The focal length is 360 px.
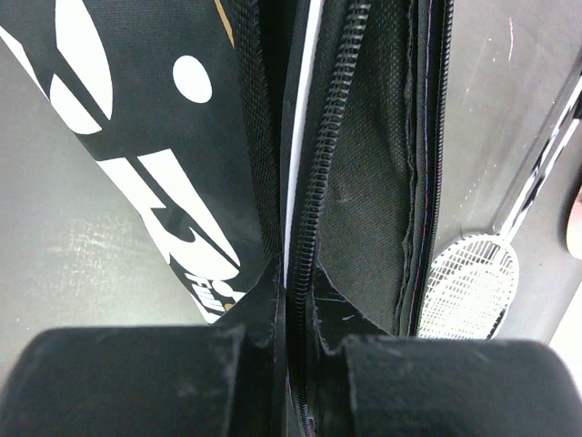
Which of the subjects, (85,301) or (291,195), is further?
(85,301)

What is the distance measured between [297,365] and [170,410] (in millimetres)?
87

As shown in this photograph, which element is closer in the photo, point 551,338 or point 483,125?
point 483,125

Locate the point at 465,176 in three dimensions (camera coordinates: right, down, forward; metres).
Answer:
(0.188, -0.048, 0.392)

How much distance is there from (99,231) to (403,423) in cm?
25.5

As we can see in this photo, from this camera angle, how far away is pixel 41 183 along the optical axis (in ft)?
0.71

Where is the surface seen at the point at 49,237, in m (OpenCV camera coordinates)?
(-0.160, 0.012, 0.228)

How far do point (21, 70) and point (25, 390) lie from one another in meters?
0.23

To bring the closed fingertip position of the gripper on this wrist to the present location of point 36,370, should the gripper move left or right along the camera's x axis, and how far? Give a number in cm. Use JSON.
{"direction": "left", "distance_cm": 2.5}

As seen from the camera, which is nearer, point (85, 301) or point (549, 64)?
point (85, 301)

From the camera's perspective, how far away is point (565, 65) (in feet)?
1.34

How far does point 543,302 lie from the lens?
0.59 meters

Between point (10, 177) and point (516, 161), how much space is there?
48.9 centimetres

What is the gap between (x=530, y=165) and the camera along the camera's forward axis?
1.450 feet

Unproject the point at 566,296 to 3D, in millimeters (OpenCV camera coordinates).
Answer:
(480, 136, 621)

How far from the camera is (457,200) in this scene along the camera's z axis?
40.0 centimetres

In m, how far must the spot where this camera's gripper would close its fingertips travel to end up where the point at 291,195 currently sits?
0.06

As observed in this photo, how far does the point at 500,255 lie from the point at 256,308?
1.541 feet

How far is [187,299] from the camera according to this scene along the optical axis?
288 mm

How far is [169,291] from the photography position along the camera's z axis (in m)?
0.28

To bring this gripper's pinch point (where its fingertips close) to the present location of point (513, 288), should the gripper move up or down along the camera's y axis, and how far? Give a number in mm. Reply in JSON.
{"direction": "down", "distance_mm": 80}

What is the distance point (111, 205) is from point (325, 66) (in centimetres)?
20.7

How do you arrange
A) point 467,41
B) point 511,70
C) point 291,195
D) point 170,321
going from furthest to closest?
1. point 511,70
2. point 467,41
3. point 170,321
4. point 291,195

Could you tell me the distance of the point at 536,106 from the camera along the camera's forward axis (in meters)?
0.41

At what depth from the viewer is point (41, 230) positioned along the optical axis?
0.22 metres

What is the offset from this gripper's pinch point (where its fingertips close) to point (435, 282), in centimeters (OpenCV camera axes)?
(16.4, 5.6, 26.9)

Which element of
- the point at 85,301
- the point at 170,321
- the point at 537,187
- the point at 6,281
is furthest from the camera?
the point at 537,187
